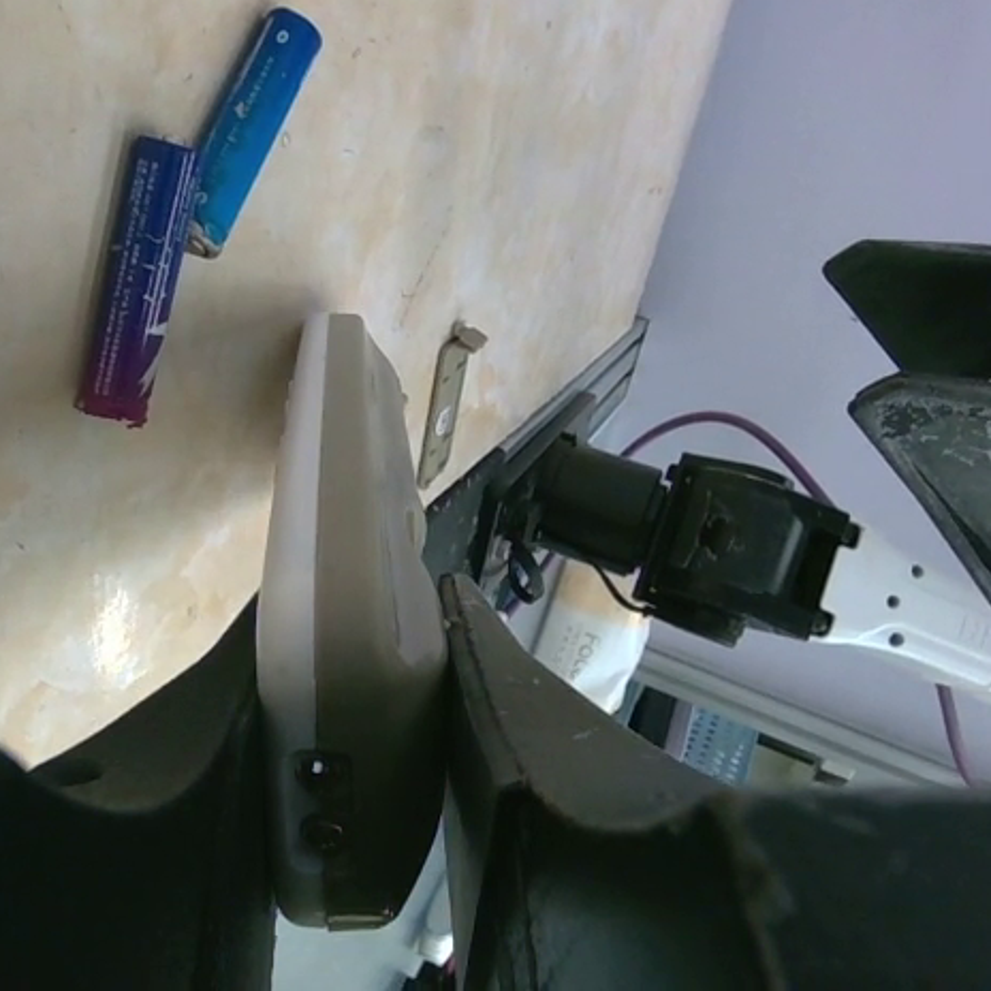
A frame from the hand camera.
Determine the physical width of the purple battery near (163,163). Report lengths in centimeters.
roughly 1 centimeter
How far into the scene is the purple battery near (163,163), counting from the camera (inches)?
Roughly 5 inches from the viewpoint.
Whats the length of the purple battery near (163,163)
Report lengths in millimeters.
It measures roughly 42 millimeters.
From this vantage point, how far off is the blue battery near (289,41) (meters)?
It's 0.15 meters away.
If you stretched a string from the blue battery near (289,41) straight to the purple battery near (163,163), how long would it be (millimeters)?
Just about 35 millimeters.
